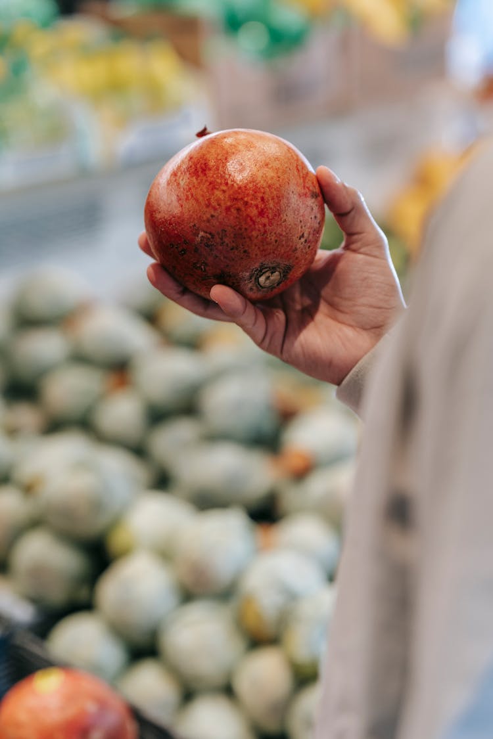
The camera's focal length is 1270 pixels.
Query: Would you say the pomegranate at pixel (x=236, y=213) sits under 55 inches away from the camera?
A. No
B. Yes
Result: B
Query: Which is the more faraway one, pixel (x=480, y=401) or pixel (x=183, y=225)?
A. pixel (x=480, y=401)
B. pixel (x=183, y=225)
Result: B
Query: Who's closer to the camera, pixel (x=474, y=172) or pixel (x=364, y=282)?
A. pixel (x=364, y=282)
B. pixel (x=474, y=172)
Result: B
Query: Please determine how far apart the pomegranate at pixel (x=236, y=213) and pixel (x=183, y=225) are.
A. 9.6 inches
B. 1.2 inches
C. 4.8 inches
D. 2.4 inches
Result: B
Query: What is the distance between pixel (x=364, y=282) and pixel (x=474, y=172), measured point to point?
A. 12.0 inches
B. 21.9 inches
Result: A
